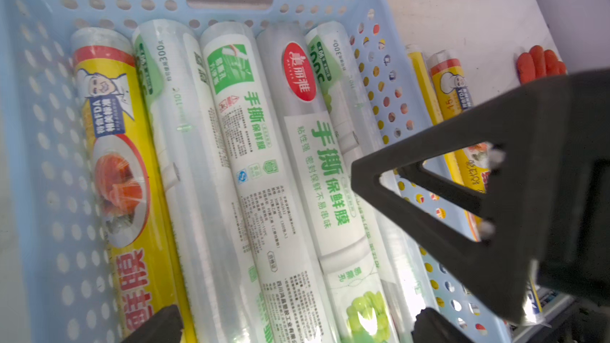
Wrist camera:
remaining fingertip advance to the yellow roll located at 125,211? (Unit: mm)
67 mm
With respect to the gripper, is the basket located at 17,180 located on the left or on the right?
left
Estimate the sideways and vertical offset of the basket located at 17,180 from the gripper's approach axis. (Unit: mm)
left: 125 mm; up: 41 mm
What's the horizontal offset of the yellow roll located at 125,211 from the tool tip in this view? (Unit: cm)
left: 11.1 cm
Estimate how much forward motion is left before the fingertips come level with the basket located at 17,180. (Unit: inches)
1.3 in
